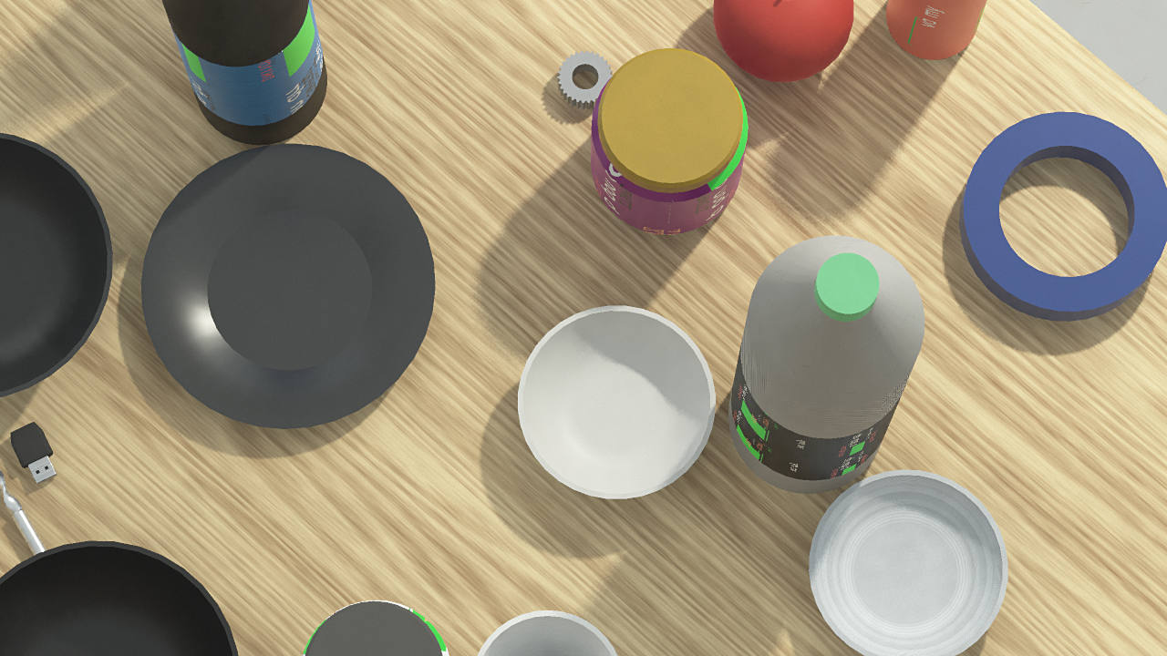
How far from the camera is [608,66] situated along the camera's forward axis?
2071 millimetres

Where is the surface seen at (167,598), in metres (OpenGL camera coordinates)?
(-0.227, -0.147, -1.991)

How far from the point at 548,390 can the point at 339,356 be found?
119mm

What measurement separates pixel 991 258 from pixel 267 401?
410 millimetres

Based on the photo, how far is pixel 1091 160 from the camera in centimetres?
206.5

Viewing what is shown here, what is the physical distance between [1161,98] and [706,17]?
77.9 centimetres

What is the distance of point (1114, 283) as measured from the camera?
2.032m

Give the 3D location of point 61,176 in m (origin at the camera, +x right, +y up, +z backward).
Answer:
(-0.290, 0.084, -2.032)

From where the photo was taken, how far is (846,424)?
1845 millimetres

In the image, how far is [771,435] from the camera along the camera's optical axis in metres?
1.915

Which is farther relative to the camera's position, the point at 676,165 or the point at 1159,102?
the point at 1159,102

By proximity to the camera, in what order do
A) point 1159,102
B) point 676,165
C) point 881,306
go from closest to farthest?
point 881,306
point 676,165
point 1159,102

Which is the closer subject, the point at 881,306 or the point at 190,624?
the point at 881,306

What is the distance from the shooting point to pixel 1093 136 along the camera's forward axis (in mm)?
2051

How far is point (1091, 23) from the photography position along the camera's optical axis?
9.158 ft

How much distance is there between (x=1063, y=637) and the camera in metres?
2.011

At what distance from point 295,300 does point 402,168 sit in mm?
98
